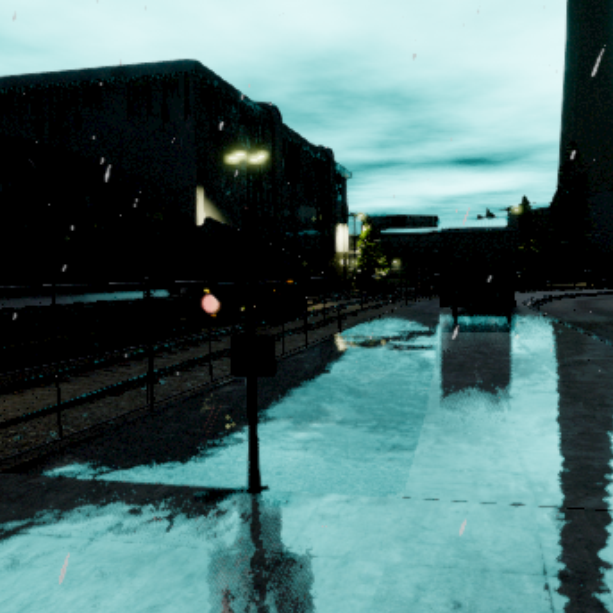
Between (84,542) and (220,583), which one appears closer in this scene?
(220,583)

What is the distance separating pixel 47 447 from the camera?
25.9 feet

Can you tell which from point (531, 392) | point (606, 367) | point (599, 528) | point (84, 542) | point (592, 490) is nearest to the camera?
point (599, 528)

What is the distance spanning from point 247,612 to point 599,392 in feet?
26.5

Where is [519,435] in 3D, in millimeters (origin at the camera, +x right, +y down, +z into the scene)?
(2835, 1715, 7271)

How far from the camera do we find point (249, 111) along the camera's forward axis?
45.8 m

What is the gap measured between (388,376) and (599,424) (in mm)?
6836

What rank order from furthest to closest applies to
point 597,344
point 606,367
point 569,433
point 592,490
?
1. point 597,344
2. point 606,367
3. point 569,433
4. point 592,490

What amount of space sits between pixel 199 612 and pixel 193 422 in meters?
5.67

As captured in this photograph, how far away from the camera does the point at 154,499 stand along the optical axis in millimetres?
5812

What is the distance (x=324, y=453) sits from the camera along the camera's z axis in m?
8.16

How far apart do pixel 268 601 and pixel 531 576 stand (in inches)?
72.9

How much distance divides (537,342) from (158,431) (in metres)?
12.0

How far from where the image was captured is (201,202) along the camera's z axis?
1516 inches

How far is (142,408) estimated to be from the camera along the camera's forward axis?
975 centimetres

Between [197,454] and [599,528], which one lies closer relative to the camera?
[599,528]

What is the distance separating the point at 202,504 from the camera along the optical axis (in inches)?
220

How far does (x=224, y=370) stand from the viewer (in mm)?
13574

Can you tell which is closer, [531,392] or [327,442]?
[327,442]

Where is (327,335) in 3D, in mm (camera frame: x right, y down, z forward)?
(890, 1081, 21047)

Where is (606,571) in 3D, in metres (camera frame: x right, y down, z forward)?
(2.18, 1.92, 3.90)

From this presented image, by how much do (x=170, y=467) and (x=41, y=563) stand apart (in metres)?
2.81

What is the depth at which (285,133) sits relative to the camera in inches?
2068
